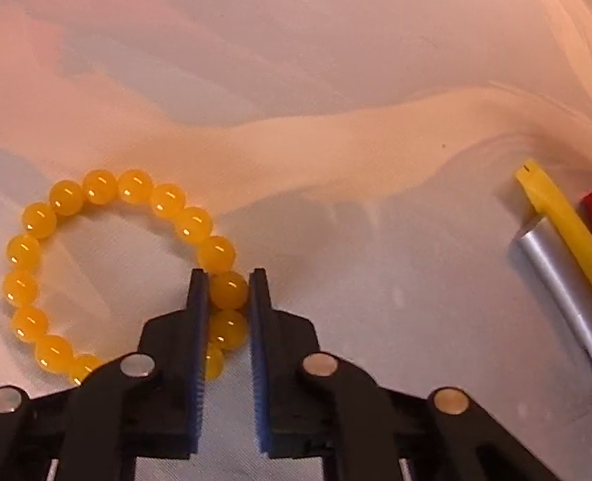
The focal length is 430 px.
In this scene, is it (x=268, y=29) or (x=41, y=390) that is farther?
(x=268, y=29)

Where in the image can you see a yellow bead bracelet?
(65, 203)

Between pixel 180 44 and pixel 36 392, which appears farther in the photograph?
pixel 180 44

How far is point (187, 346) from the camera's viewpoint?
0.293ft

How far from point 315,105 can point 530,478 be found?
0.142 meters

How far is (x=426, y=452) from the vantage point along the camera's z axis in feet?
0.236

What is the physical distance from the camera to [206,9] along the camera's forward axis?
0.163 metres

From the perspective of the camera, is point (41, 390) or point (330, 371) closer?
point (330, 371)

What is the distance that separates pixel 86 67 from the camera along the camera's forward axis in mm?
143

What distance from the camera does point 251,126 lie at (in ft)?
0.493

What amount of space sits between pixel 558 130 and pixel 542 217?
7.3cm

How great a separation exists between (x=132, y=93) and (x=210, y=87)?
0.030 metres

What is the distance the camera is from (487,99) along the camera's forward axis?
0.182m

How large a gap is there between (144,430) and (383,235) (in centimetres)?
10.4

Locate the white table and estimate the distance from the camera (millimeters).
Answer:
(302,36), 169 millimeters

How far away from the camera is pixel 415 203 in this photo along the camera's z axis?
0.510 feet

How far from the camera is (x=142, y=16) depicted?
6.11 inches

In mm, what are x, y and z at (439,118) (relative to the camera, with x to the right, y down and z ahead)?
(63, -50, 171)

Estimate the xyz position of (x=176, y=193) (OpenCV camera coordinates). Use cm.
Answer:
(-3.8, -1.5, 13.1)
